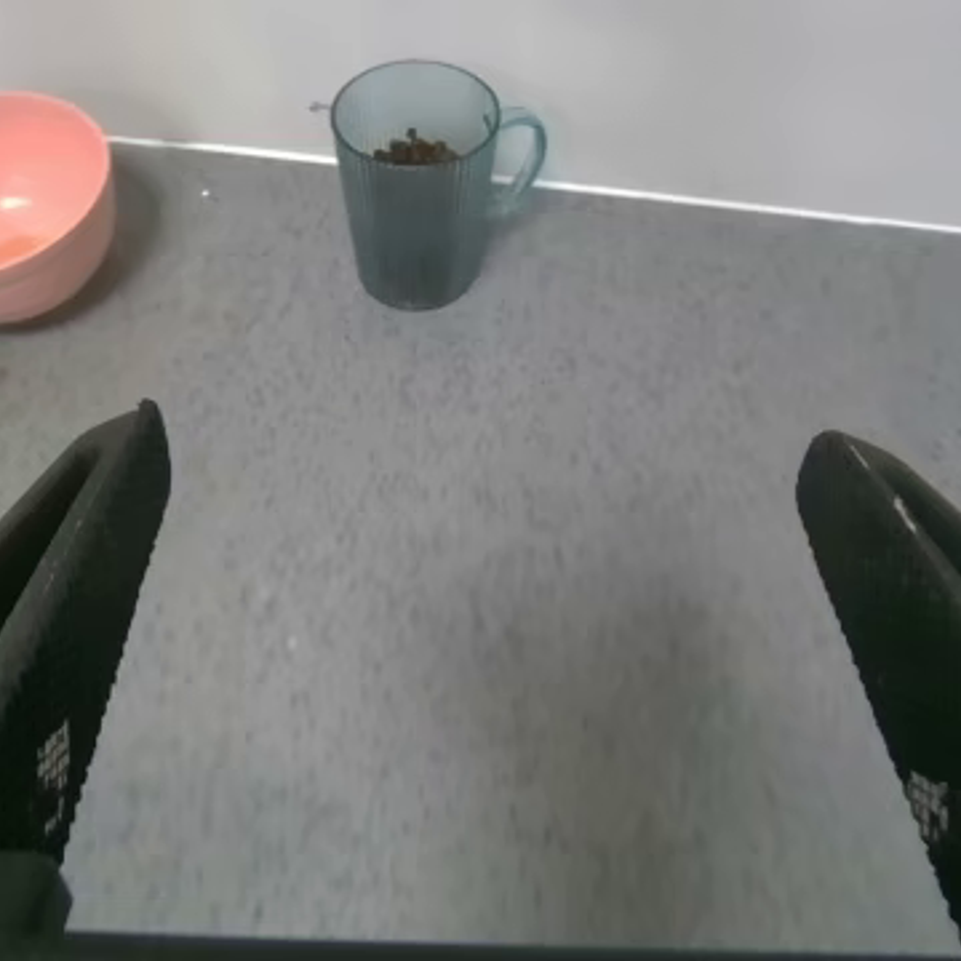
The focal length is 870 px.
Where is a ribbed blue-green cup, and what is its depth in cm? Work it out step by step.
Location: (425, 209)
Edge pixels: (357, 268), (472, 76)
Span in the image = sqrt((472 - 357)**2 + (268 - 76)**2) = 224 px
True span ~ 11.6 cm
Distance from the camera = focal length * true span / span in the image = 870 * 11.6 / 224 = 45.1 cm
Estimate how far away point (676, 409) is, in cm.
46.8
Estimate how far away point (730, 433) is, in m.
0.460
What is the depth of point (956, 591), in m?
0.090
